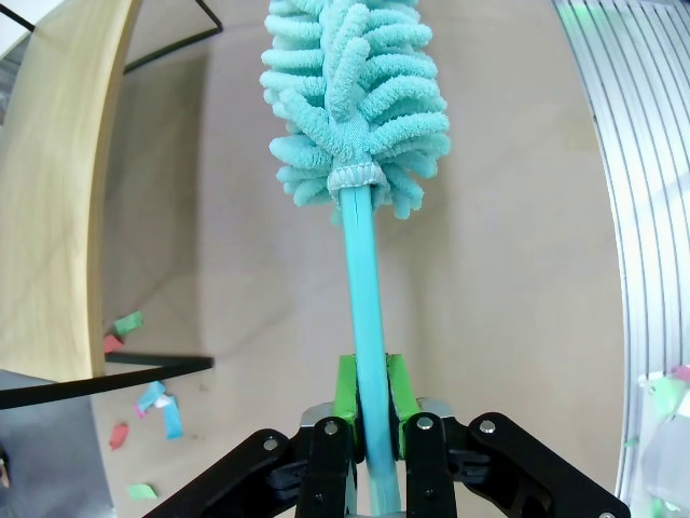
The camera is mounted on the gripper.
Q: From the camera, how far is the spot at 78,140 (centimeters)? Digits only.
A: 24.2
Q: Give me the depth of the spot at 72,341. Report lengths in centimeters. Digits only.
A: 22.4
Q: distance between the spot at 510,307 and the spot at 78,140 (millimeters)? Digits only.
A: 381
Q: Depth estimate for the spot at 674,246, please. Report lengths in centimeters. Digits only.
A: 39.9
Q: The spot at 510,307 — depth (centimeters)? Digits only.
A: 31.6
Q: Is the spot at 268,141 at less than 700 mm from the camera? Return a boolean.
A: True
